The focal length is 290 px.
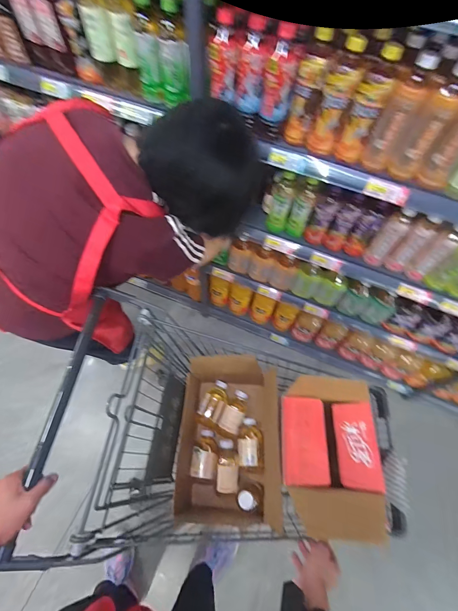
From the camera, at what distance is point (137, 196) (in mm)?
562

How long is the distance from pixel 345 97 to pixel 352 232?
37.8 centimetres

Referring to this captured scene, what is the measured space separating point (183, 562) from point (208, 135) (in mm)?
1519

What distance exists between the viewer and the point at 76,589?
3.507 feet

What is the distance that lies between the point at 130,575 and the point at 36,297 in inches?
46.05

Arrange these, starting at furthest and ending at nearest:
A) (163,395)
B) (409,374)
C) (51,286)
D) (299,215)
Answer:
(409,374) → (299,215) → (163,395) → (51,286)

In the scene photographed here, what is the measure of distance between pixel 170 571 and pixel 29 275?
1274 millimetres

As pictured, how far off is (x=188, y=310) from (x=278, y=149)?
104.9 centimetres

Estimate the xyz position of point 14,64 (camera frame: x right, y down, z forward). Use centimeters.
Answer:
(-64.1, -72.0, 85.0)

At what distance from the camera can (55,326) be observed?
0.69 meters

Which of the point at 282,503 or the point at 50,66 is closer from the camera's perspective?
the point at 282,503

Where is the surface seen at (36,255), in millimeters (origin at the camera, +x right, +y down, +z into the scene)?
(-395, -104, 585)

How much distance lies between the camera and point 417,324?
1.04 meters

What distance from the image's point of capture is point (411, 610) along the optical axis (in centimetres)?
110.7

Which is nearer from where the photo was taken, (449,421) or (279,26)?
(279,26)

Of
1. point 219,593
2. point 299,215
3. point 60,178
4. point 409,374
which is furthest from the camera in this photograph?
point 409,374

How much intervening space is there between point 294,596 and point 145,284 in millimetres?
1428

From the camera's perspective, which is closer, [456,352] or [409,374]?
[456,352]

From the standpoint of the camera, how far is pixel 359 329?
4.127ft

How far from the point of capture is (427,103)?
22.28 inches

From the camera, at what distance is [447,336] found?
1.06 metres

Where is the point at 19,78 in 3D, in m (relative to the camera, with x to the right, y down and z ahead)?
(-0.647, -0.703, 0.881)

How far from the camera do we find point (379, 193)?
708 millimetres
